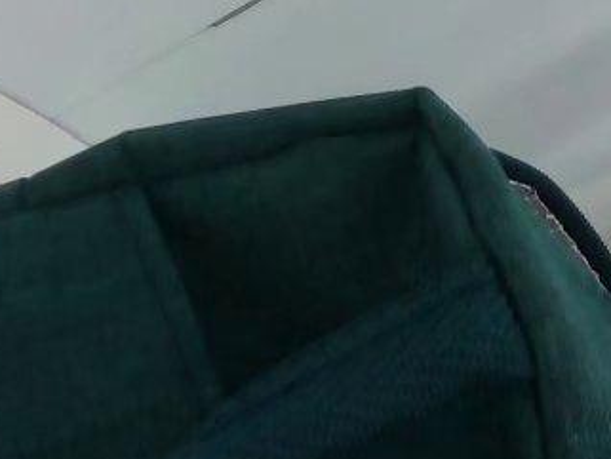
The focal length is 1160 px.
Input: For the spot at column 442, row 35 and the spot at column 6, row 50, whose distance to the camera is larger?
Output: The spot at column 442, row 35
Input: Estimate how far from the lens the spot at column 27, row 99 is.
Output: 55.4 centimeters
Input: Nearer to camera: the spot at column 419, row 61, or the spot at column 40, row 10?
Output: The spot at column 40, row 10
Input: From the camera, how far is the spot at column 431, row 44?
Output: 67.7 centimeters
Input: Looking at this photo, what's the depth of the spot at column 263, row 56?
Output: 60.7 centimeters
Input: I want to know how far the spot at column 442, row 35 is from the spot at column 27, row 99.
Output: 24.7 centimeters
